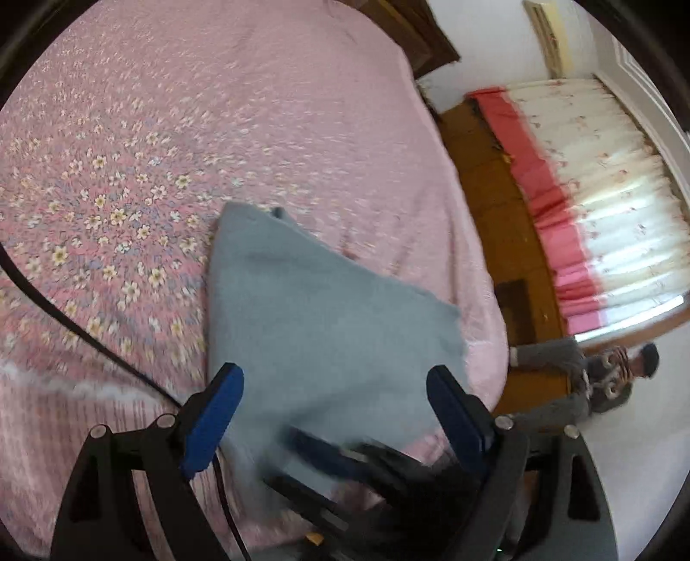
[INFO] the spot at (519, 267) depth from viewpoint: 1.59 m
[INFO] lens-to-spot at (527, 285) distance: 1.55 m
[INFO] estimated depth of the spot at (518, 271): 1.59 m
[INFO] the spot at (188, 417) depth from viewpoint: 0.07 m
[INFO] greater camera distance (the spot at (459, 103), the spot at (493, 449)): the spot at (459, 103)
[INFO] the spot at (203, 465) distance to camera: 0.06 m
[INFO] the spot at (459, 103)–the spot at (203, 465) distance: 2.89 m
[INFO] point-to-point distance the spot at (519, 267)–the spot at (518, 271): 0.03 m
